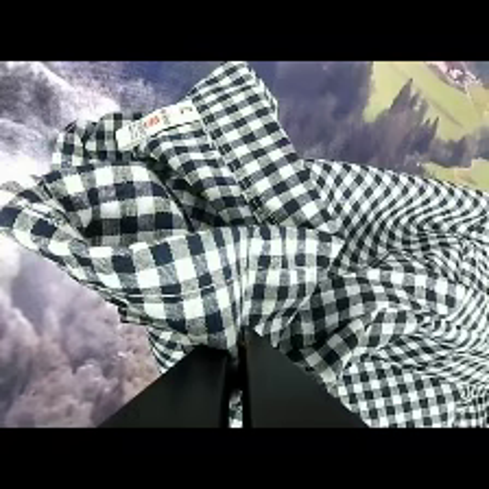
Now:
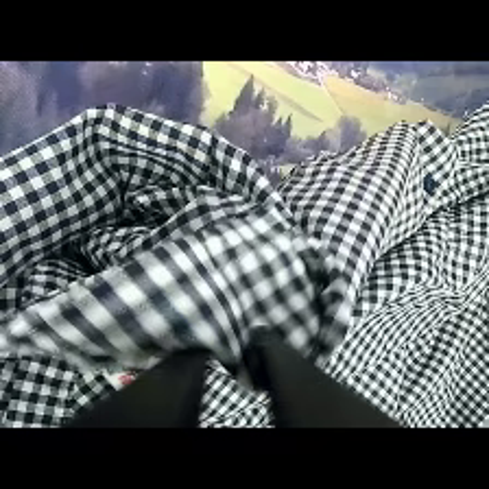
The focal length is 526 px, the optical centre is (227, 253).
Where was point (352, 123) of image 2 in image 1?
[487, 131]
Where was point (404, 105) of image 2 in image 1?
out of view
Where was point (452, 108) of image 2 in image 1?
out of view
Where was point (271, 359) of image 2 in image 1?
on the gripper
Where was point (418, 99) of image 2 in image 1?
out of view
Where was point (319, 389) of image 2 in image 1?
on the gripper
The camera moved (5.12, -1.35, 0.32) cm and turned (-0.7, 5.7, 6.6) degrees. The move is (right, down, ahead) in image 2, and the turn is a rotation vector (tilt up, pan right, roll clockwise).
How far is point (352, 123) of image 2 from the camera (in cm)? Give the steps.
Match in image 1: (487, 131)
Lens distortion: small
Corrected for the turn = (487, 131) rotated by (0.7, -5.7, -6.6) degrees = (410, 104)
Disparity in x = 410 - 352 = 58 px
Pixels from centre = 410 - 227 = 183 px
Depth = (focal length * move right - pixels from centre * move ahead) / disparity = (526 * 5.12 - 183 * 0.32) / 58 = (2693.12 - 58.56) / 58 = 2634.56 / 58 = 45.4 cm
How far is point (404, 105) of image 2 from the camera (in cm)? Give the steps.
Match in image 1: out of view, so can't triangulate
Depth ~ 47.9 cm
